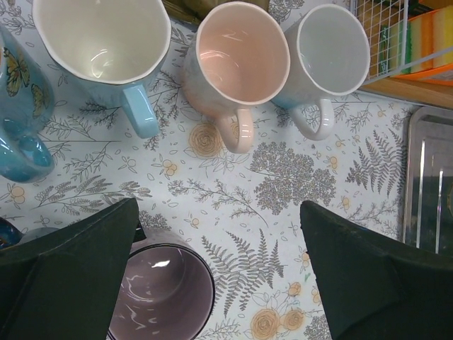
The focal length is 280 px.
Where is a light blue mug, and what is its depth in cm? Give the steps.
Position in the image: (25, 90)
Edge pixels: (27, 53), (27, 181)
Span in pixels = 181 − 53 = 128 px
Actual span ≈ 9.1 cm
Depth = focal length × actual span / span in pixels = 280 × 9.1 / 128 = 19.9 cm
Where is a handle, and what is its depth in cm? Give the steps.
Position in the image: (137, 108)
Edge pixels: (129, 87), (149, 137)
Span in pixels = √((149 − 129)² + (137 − 87)²) = 54 px
Actual span ≈ 3.8 cm
Depth = focal length × actual span / span in pixels = 280 × 3.8 / 54 = 19.7 cm
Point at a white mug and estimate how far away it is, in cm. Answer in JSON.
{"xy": [328, 42], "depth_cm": 30.2}
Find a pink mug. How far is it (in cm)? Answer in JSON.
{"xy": [236, 63], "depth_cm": 31.3}
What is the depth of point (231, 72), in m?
0.315
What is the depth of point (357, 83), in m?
0.275
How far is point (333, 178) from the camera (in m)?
0.372
